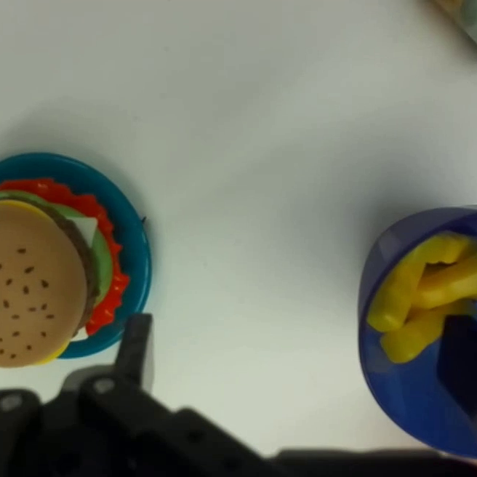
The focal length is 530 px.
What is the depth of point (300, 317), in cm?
24.6
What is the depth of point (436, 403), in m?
0.18
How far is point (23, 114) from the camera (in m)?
0.24
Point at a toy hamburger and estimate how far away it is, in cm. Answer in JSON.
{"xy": [25, 282], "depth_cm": 19.2}
